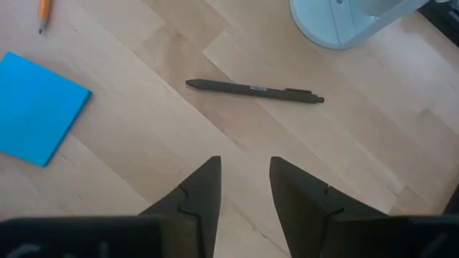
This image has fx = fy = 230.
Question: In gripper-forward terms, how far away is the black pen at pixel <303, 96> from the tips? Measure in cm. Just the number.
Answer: 14.4

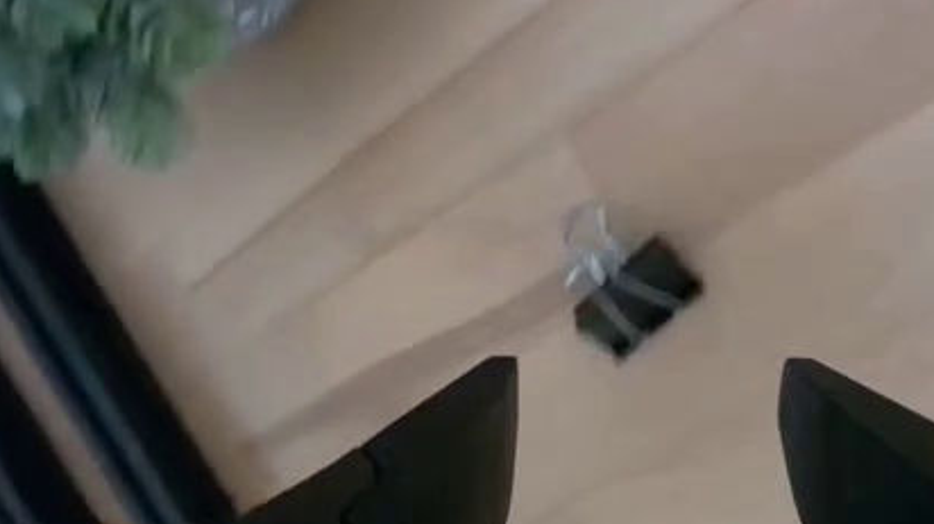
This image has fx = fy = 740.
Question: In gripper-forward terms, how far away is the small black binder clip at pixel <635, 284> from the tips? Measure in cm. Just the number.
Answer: 8.8

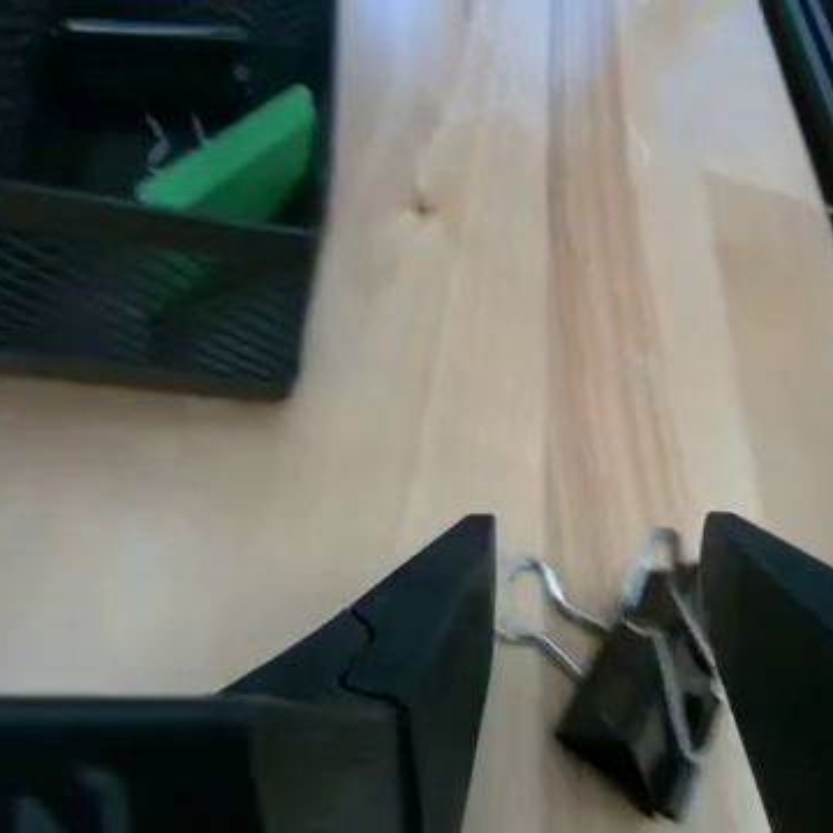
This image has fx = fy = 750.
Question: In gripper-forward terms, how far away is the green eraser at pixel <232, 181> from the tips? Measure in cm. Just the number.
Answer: 3.3

